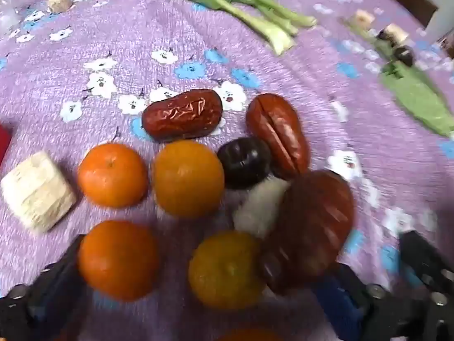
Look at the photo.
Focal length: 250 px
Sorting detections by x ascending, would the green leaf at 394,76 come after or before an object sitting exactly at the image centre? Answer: After.
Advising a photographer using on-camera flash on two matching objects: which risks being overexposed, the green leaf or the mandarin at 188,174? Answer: The mandarin.
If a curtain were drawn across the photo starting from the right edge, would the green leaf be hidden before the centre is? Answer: Yes.
